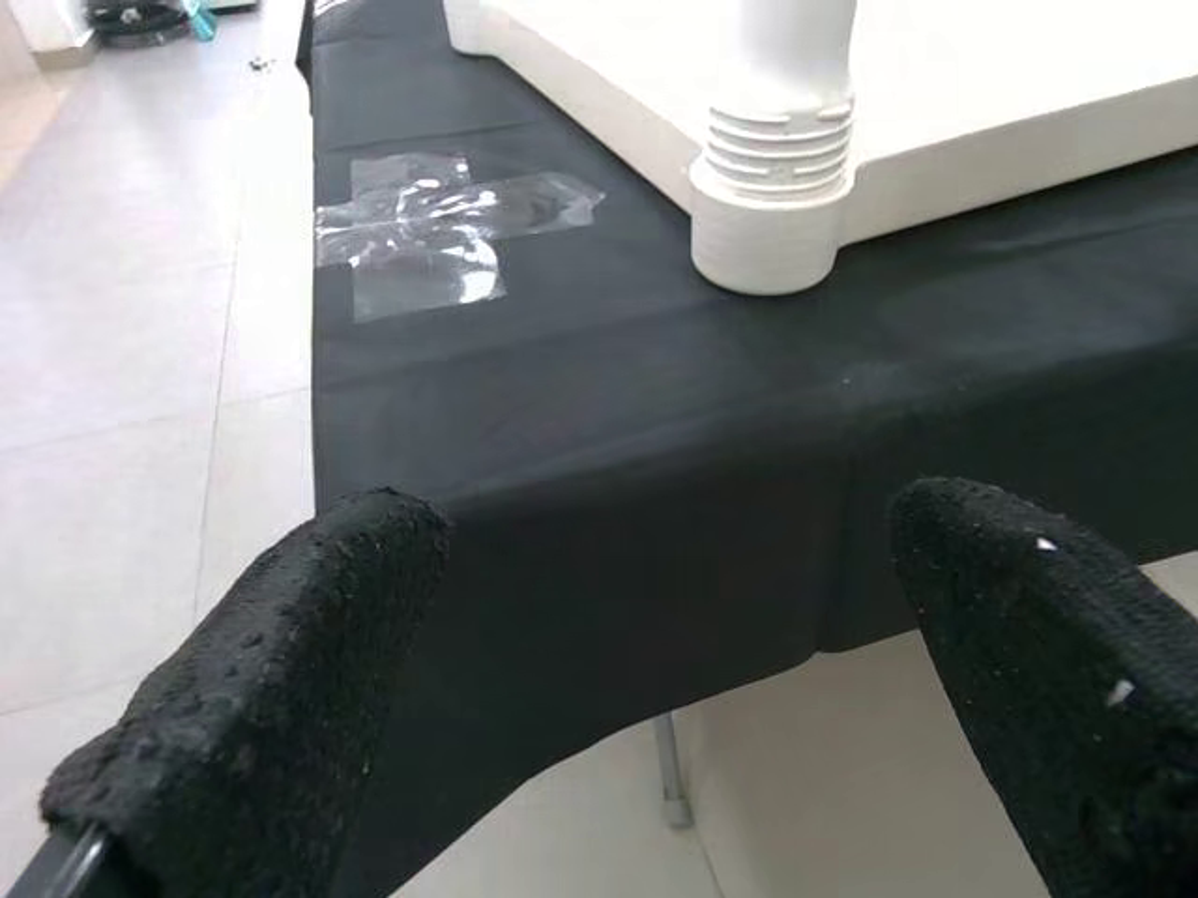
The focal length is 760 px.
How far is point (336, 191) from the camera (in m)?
0.453
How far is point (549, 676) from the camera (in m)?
0.294
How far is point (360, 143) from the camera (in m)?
0.513
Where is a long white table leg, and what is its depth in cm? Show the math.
Position in the image: (772, 176)
Opposite edges: (706, 146), (849, 148)
Span in pixels = sqrt((849 - 706)^2 + (148 - 146)^2) = 143 px
Actual span ≈ 5.7 cm
Depth = focal length * actual span / span in pixels = 760 * 5.7 / 143 = 30.3 cm
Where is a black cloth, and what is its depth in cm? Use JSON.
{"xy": [663, 459], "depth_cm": 27.2}
